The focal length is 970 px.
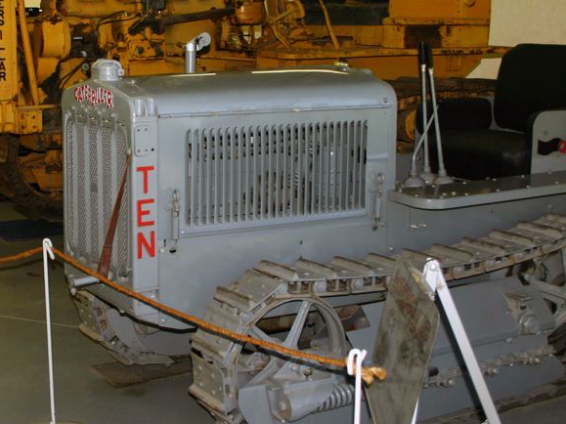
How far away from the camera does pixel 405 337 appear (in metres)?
3.29

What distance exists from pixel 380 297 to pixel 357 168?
617mm

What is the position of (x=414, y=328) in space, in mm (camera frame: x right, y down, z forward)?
(431, 382, 3235)

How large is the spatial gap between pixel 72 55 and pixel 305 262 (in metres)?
4.47

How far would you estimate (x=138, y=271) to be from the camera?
4.03m

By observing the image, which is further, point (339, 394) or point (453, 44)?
point (453, 44)

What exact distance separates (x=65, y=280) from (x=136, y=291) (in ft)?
8.77

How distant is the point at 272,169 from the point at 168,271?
646 millimetres

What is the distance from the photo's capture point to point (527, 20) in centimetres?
1127

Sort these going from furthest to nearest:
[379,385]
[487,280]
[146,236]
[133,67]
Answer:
[133,67], [487,280], [146,236], [379,385]

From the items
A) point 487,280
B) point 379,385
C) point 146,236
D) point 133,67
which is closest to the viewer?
point 379,385

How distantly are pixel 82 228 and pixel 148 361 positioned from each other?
0.87 meters

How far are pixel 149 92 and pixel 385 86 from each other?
1.15m

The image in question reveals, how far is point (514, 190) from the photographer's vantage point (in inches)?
184

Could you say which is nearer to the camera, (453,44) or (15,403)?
(15,403)

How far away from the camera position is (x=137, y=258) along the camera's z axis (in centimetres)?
402

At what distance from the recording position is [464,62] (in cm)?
843

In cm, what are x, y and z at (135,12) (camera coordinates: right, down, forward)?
(-126, -171, 815)

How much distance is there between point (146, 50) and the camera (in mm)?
7962

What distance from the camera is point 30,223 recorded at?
8.42 m

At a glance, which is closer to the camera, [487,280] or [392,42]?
[487,280]

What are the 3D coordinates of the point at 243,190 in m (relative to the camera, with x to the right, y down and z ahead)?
(-0.17, -0.09, 4.25)

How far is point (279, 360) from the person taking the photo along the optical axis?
4106 mm
